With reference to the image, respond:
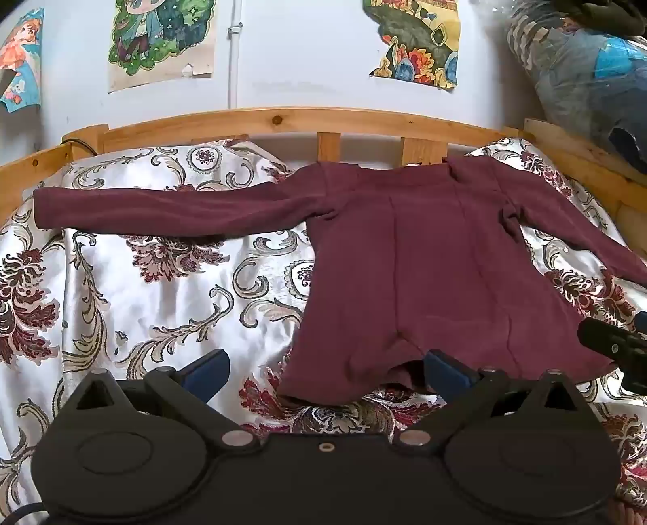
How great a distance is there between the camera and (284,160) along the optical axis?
0.60m

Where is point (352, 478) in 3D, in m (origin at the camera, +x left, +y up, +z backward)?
(-0.005, -0.036, -0.046)

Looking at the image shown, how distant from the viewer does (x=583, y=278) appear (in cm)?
32.5

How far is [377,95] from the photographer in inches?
23.48

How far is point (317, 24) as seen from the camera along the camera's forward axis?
486mm

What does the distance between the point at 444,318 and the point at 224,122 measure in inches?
20.42

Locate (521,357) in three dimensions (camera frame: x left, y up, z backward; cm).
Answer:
(-19.8, -8.1, -25.4)

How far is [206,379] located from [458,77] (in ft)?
2.72

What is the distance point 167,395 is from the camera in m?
0.07

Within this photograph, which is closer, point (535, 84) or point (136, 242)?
point (136, 242)

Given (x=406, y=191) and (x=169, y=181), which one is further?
(x=406, y=191)

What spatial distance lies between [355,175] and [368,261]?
0.812 feet

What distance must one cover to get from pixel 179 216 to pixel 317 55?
0.47 metres

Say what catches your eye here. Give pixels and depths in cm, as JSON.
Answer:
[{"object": "floral satin bedspread", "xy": [161, 291], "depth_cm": 28.8}, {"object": "wooden bed rail", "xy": [283, 121], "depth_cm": 53.5}]

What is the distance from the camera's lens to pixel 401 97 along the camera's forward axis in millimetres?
608

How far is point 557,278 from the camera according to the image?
358mm

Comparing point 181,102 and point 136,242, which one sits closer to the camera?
point 136,242

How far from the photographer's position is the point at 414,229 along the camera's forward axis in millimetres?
421
